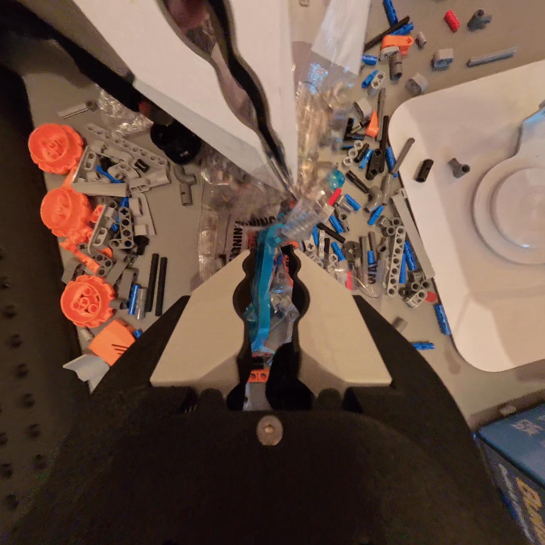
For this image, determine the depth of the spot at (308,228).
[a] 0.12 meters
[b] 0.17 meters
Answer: [a] 0.12 meters
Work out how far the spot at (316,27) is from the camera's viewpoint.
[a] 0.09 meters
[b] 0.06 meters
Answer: [a] 0.09 meters
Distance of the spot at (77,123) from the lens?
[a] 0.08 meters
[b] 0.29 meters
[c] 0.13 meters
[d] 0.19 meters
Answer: [d] 0.19 meters
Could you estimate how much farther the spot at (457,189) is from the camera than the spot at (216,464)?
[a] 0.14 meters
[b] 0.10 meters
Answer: [a] 0.14 meters
